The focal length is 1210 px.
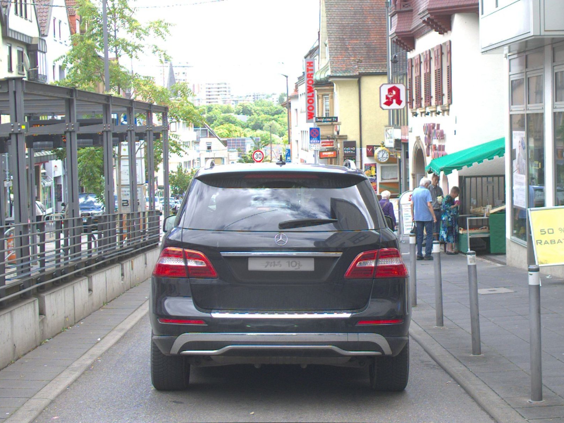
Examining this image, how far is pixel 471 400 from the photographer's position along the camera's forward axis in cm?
898

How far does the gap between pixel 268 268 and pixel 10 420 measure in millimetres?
1970

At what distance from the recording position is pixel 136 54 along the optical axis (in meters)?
30.9

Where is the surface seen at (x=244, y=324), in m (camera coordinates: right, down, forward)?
(-0.25, 0.75, 8.04)

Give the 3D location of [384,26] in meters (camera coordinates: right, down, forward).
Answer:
(5.57, -9.96, 65.63)

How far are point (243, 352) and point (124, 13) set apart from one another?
2410cm

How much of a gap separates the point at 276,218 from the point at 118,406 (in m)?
1.69

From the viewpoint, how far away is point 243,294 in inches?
320

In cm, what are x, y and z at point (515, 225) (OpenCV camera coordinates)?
(502, 29, 2595)

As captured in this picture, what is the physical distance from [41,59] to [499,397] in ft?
184

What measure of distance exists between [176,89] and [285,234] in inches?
842

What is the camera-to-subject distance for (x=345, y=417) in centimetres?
820

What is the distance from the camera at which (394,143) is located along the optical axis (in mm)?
63358

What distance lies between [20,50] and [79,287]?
45.5m

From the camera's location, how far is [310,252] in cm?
818

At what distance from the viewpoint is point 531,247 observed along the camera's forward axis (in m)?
21.6

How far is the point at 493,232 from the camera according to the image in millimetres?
26844

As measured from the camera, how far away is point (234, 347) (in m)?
8.03

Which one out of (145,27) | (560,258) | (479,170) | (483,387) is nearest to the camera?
(483,387)

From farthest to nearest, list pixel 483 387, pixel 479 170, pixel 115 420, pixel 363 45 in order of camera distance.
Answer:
pixel 363 45, pixel 479 170, pixel 483 387, pixel 115 420

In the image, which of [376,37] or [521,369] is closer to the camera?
[521,369]

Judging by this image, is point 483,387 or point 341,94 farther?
point 341,94

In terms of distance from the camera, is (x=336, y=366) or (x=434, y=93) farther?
(x=434, y=93)
